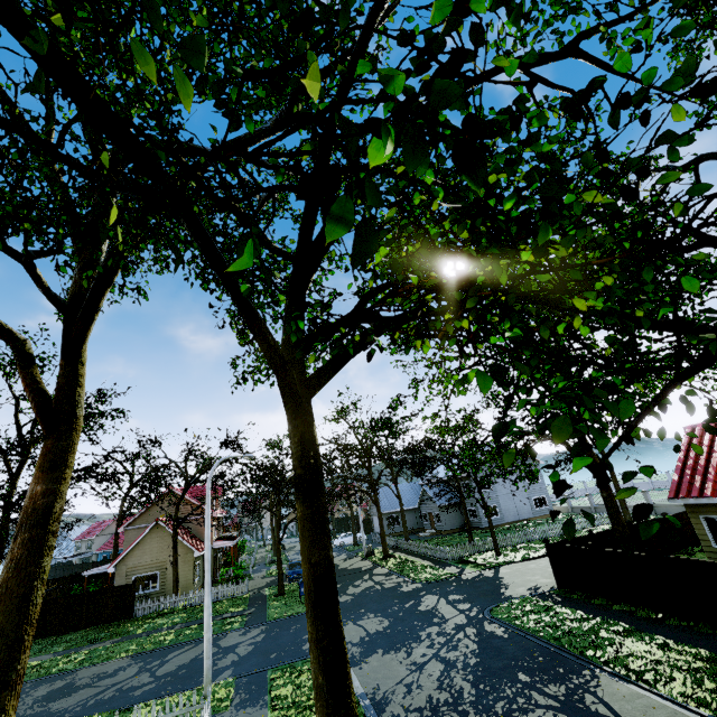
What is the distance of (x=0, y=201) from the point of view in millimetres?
8188

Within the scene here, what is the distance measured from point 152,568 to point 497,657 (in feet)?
96.3

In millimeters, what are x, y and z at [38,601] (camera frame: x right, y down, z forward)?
(-8629, 6544, 9672)

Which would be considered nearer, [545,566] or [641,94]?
[641,94]

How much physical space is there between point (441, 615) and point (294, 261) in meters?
18.3

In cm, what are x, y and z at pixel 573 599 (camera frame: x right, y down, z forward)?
(1000, 1125, 1670)

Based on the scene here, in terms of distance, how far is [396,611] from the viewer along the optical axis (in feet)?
63.1

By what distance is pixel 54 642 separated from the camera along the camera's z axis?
22875 millimetres

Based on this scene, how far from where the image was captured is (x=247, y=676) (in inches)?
564

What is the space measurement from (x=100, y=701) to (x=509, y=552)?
84.9 feet

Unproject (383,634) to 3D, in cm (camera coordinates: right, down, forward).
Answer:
(115, 1255, 1630)

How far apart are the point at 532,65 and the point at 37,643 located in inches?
1539

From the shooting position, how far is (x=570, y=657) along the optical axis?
39.1 feet

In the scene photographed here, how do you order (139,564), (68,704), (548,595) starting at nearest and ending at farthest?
(68,704) < (548,595) < (139,564)

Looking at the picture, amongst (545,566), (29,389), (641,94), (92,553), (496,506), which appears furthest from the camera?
(92,553)

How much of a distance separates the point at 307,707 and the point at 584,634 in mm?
10126

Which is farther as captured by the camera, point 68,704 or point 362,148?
point 68,704

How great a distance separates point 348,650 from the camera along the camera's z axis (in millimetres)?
15219

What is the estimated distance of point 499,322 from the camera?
482 cm

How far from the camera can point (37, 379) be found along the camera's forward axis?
37.9 ft

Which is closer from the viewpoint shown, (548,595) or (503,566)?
(548,595)

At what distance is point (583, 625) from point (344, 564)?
26.7 meters

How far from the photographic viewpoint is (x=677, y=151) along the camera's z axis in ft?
10.8
